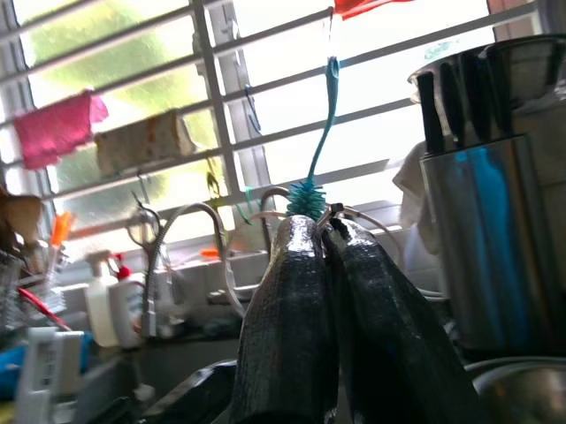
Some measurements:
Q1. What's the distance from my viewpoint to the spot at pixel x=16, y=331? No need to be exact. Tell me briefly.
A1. Somewhere near 701 mm.

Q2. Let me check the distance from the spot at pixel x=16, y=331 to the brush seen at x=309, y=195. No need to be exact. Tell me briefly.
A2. Looks like 662 mm.

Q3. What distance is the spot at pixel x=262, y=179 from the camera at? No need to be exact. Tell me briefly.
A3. Its depth is about 780 mm.

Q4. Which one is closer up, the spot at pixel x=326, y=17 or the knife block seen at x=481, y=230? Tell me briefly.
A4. The knife block seen at x=481, y=230, I think.

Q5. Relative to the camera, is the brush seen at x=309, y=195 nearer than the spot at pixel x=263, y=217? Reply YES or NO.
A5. YES.

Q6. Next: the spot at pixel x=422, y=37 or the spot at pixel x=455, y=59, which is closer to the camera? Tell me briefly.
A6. It's the spot at pixel x=455, y=59.

